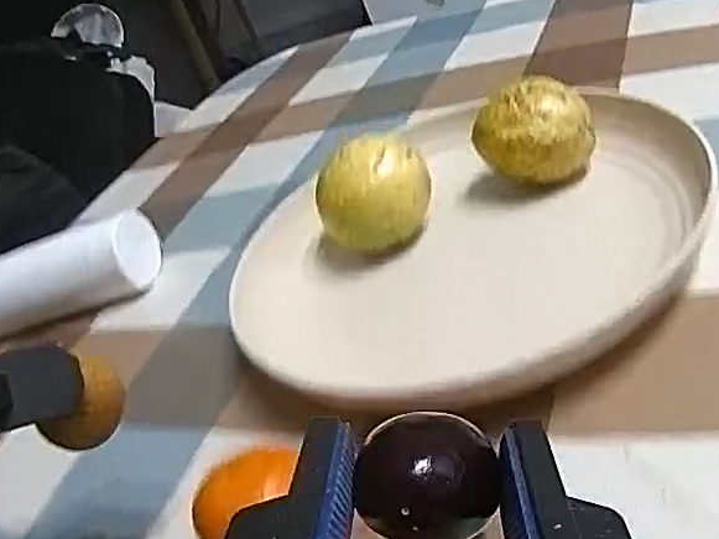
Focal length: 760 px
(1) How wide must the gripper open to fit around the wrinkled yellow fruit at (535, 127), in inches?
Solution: 2.0 in.
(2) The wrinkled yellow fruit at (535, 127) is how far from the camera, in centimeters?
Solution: 30.8 cm.
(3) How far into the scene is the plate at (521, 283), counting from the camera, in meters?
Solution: 0.285 m.
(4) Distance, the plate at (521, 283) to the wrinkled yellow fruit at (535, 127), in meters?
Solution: 0.068 m.
